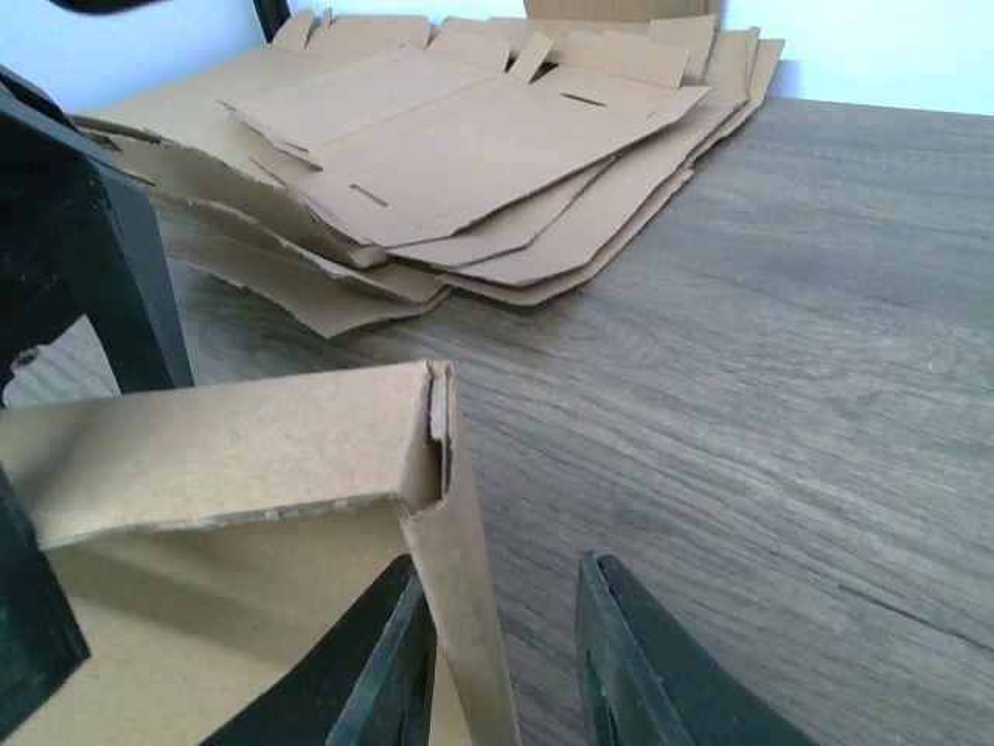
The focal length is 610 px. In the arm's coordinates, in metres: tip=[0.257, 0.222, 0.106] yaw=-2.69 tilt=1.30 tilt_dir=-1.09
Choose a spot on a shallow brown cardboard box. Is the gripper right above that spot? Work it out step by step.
Shallow brown cardboard box: at (236, 519)
Where the gripper would land: (504, 591)
Error right in the image ≈ -0.025 m
Error up in the image ≈ -0.011 m, ignoring height (the point only appears above the landing spot because of the viewpoint)
Image right, in the arm's axes = (cos(yaw), sin(yaw)) = (cos(-2.69), sin(-2.69)) = (-0.900, -0.436)
Image up, in the arm's axes = (-sin(yaw), cos(yaw)) = (0.436, -0.900)
Move = error right * image right + error up * image up = -0.025 * (-0.900, -0.436) + (-0.011) * (0.436, -0.900) = (0.018, 0.021) m
New position = tip + move = (0.257, 0.222) + (0.018, 0.021) = (0.275, 0.243) m
Length of the move = sqrt(0.018^2 + 0.021^2) = 0.028 m
Lined up (within 0.02 m)? 0.028 >= 0.02, so no
